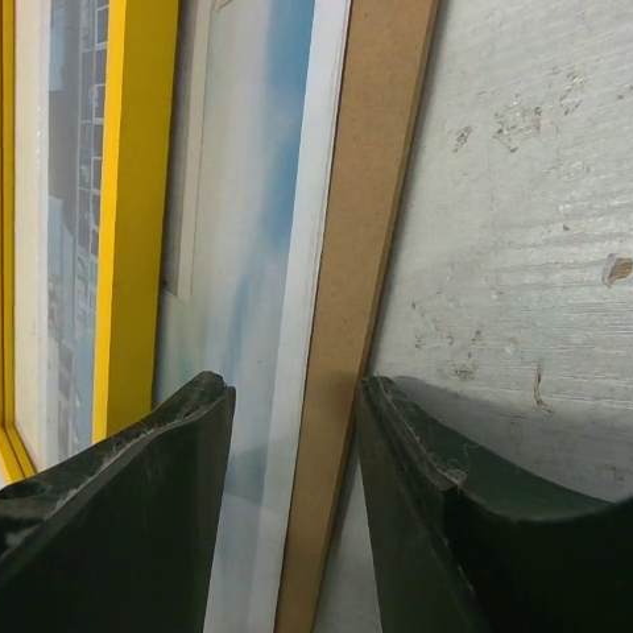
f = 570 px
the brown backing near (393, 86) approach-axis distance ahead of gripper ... 46 millimeters
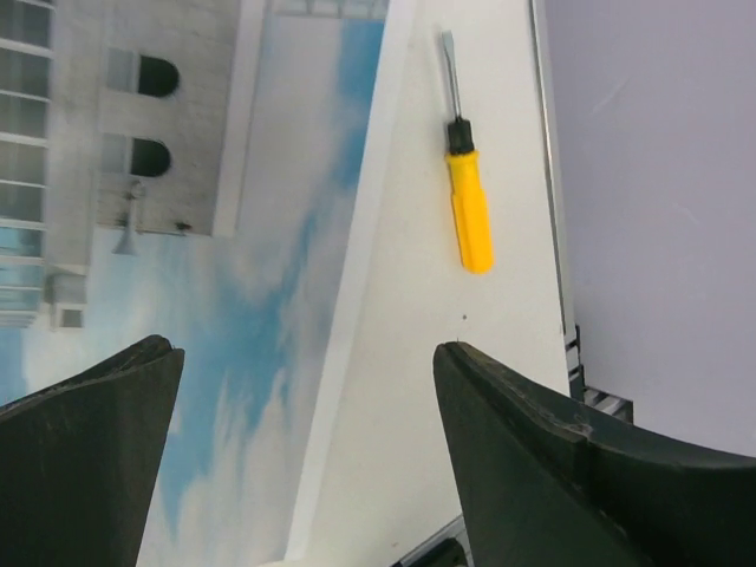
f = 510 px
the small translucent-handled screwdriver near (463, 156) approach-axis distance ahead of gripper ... 171 millimeters
